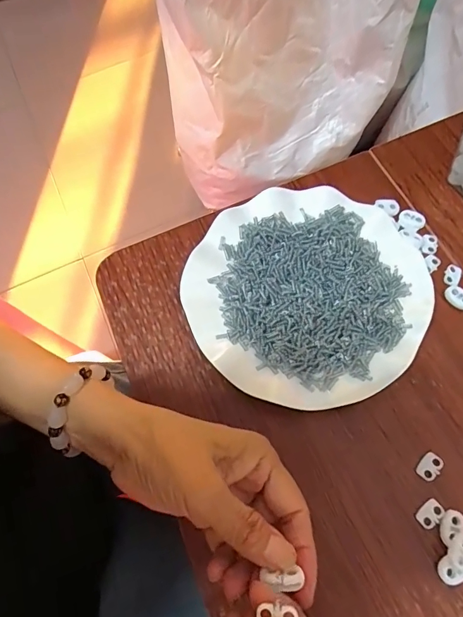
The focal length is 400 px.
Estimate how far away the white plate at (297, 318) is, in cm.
33.0
